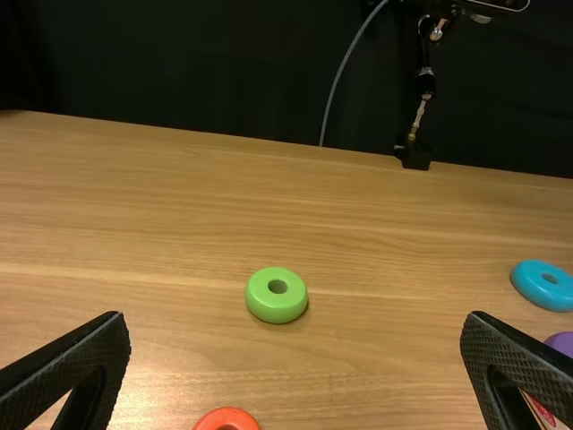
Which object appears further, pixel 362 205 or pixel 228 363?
pixel 362 205

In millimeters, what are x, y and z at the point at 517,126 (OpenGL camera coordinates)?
(465, 176, -706)

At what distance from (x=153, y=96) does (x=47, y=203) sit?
31.5 cm

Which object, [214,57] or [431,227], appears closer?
[431,227]

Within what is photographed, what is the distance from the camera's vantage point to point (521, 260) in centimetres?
41.3

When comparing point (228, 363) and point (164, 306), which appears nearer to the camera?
point (228, 363)

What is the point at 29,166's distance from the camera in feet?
1.39

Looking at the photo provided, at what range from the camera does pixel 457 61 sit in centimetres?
63.4

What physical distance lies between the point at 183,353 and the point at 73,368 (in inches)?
7.89

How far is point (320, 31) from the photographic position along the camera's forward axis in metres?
0.58

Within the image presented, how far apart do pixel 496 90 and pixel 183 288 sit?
0.68 meters

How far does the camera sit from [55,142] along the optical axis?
48.4 centimetres

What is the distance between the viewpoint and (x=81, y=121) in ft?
1.82

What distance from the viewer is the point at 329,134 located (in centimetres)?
66.9

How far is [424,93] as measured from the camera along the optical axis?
57.8 cm

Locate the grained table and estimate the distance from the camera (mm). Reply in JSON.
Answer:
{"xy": [180, 206], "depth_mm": 400}

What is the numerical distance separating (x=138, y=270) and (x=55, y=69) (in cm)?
47.9

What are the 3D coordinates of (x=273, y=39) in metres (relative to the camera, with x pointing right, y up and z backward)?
(-0.027, 0.289, -0.580)
